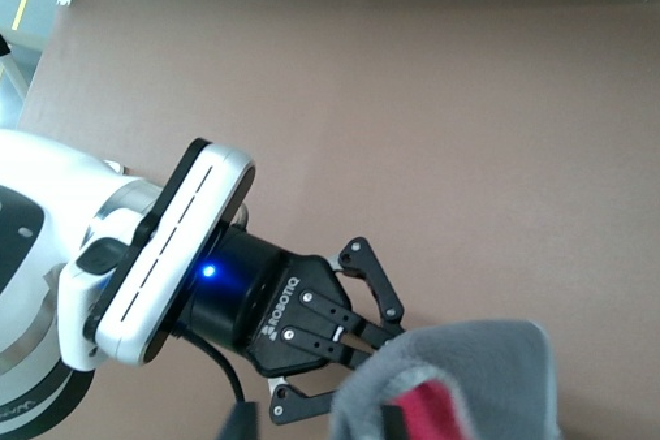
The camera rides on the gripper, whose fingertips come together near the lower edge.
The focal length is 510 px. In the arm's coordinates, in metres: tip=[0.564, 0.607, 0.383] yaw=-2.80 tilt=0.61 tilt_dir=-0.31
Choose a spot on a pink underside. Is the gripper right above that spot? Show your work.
Pink underside: at (435, 432)
Spot straight below the gripper: (358, 424)
Gap right in the image: about 0.020 m
Gap up in the image: about -0.005 m
Image right, in the arm's axes = (cos(yaw), sin(yaw)) = (cos(-2.80), sin(-2.80)) = (-0.942, -0.335)
Image up, in the arm's axes = (-sin(yaw), cos(yaw)) = (0.335, -0.942)
Move = gap right * image right + gap up * image up = 0.020 * (-0.942, -0.335) + (-0.005) * (0.335, -0.942) = (-0.021, -0.002) m
Goal = tip + move = (0.564, 0.607) + (-0.021, -0.002) = (0.543, 0.605) m
Length of the move = sqrt((-0.021)^2 + (-0.002)^2) = 0.021 m
Lined up (within 0.02 m)? 0.021 >= 0.02, so no
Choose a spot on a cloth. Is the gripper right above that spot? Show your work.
Cloth: at (473, 383)
Spot straight below the gripper: (358, 424)
Gap right in the image: about 0.035 m
Gap up in the image: about 0.014 m
Image right, in the arm's axes = (cos(yaw), sin(yaw)) = (cos(-2.80), sin(-2.80)) = (-0.942, -0.335)
Image up, in the arm's axes = (-sin(yaw), cos(yaw)) = (0.335, -0.942)
Move = gap right * image right + gap up * image up = 0.035 * (-0.942, -0.335) + 0.014 * (0.335, -0.942) = (-0.028, -0.025) m
Goal = tip + move = (0.564, 0.607) + (-0.028, -0.025) = (0.536, 0.582) m
Length of the move = sqrt((-0.028)^2 + (-0.025)^2) = 0.038 m
Lined up (within 0.02 m)? 0.038 >= 0.02, so no
